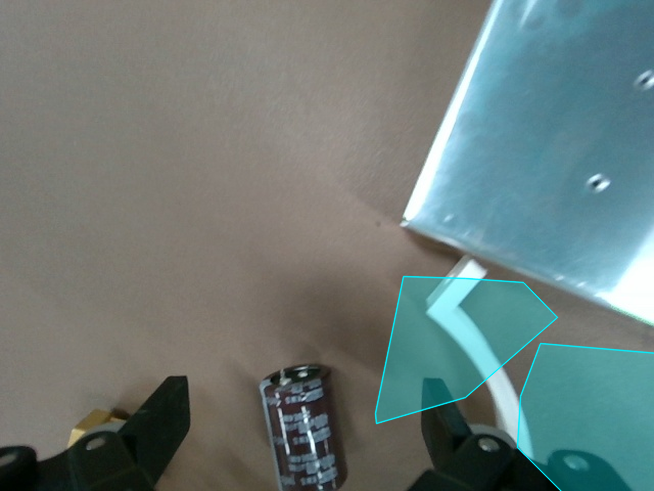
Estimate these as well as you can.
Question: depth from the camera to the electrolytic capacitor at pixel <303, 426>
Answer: approx. 160 mm

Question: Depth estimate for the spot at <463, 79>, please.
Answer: approx. 132 mm

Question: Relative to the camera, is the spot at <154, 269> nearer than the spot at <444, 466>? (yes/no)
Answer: no

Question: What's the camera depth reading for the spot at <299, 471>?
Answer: approx. 159 mm

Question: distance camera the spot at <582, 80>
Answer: approx. 123 mm

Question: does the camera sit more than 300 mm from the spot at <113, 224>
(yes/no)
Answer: no

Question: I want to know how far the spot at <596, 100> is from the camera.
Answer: approx. 122 mm

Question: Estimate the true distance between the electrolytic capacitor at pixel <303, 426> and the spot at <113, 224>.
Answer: approx. 132 mm

